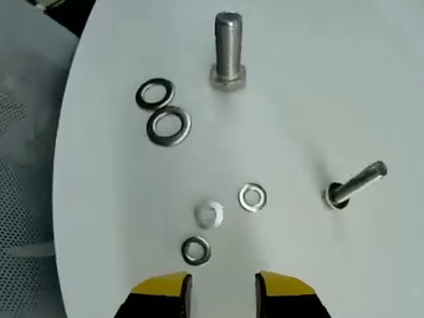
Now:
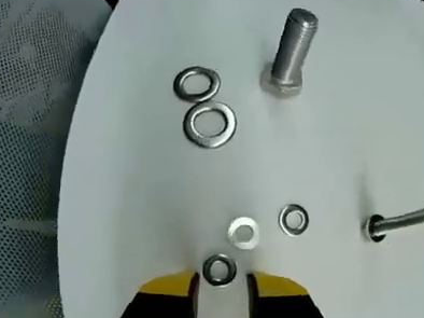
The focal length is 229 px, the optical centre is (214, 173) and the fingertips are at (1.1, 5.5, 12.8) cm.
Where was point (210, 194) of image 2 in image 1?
[176, 186]
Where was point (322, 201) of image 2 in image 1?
[278, 176]
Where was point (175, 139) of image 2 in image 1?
[142, 144]
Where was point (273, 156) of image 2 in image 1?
[228, 144]
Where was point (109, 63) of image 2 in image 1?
[80, 87]
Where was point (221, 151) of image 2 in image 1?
[181, 147]
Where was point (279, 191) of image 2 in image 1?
[236, 173]
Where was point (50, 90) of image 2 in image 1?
[34, 119]
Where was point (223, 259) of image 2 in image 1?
[197, 241]
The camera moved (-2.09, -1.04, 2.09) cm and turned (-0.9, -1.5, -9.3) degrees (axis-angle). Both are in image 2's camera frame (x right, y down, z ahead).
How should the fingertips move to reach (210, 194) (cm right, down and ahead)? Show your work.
In image 1: (176, 186)
Lens distortion: small
Without the rotation = (176, 186) rotated by (0.9, 1.5, 9.3) degrees = (181, 177)
Parallax in x = 181 - 210 = -29 px
Pixels from centre = 181 - 214 = -33 px
Depth = (focal length × move right - pixels from centre × move ahead) / parallax = (229 × (-2.09) - (-33) × 2.09) / (-29) = (-478.61 - (-68.97)) / (-29) = -409.64 / (-29) = 14.1 cm
Right of the camera = (x - centre x) × depth / focal length = (210 - 214) × 14.1 / 229 = -0.2 cm
Down from the camera = (y - centre y) × depth / focal length = (194 - 173) × 14.1 / 229 = 1.3 cm
Offset = (right, down, depth) - fingertips = (-0.2, 1.3, 14.1) - (1.1, 5.5, 12.8) = (-1.3, -4.2, 1.3) cm
Between the fingers? no
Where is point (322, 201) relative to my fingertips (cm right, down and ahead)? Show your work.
In image 1: (278, 176)
Lens distortion: too large to triangulate
Depth by eye ≈ 13.5 cm
Right of the camera ≈ 6.9 cm
Down from the camera ≈ 1.7 cm
Offset = (right, down, depth) - fingertips = (6.9, 1.7, 13.5) - (1.1, 5.5, 12.8) = (5.8, -3.8, 0.7) cm
Between the fingers? no
